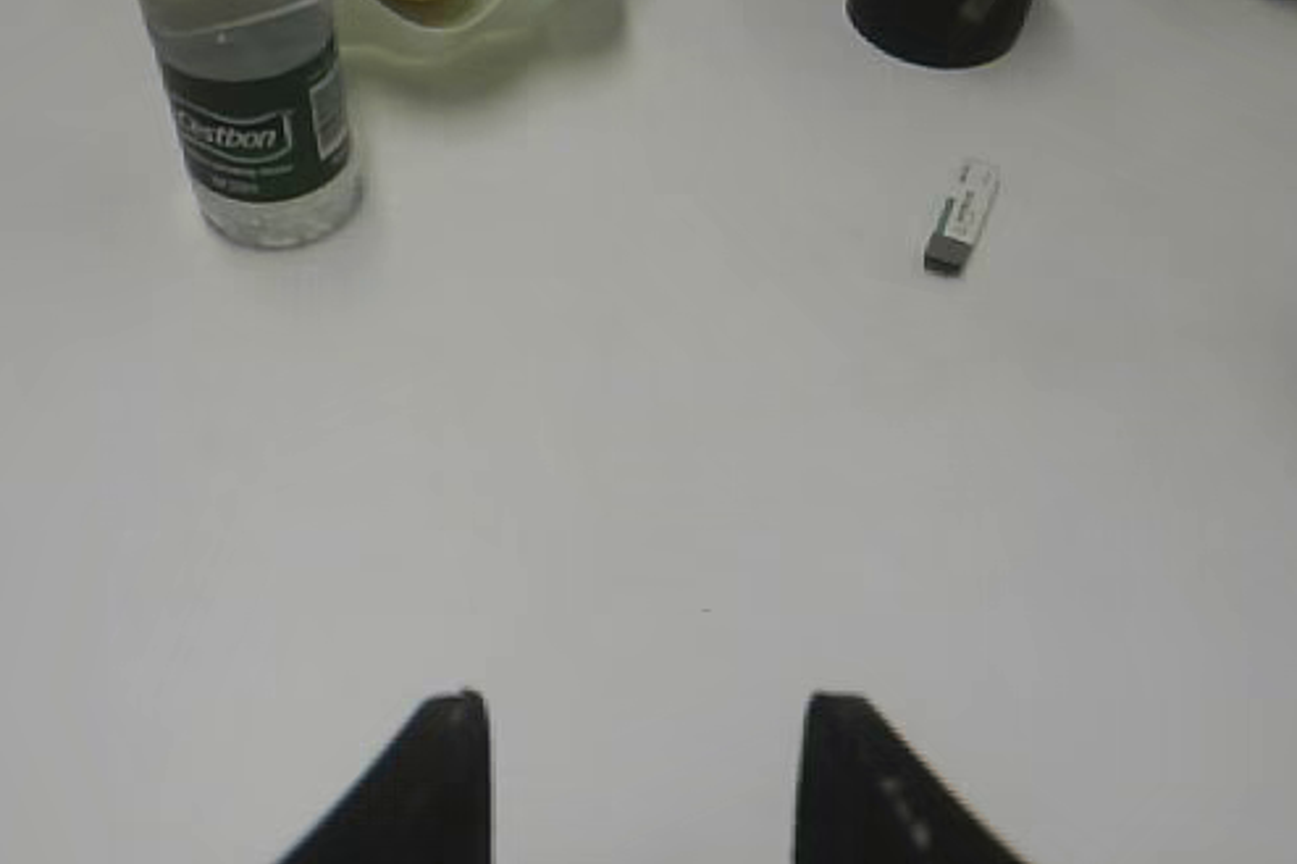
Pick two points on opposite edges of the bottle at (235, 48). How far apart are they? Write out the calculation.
Real size: about 5.6 cm
Edge pixels: (158, 61), (332, 33)
Size in pixels = sqrt((332 - 158)^2 + (61 - 33)^2) = 176 px
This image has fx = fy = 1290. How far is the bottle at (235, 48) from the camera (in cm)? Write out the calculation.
Depth = focal length * real size / size in pixels = 1290 * 5.6 / 176 = 41.0 cm
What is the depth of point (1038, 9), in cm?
62.8
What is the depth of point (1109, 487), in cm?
45.3
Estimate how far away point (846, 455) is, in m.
0.45
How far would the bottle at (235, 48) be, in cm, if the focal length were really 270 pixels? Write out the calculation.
Depth = focal length * real size / size in pixels = 270 * 5.6 / 176 = 8.6 cm
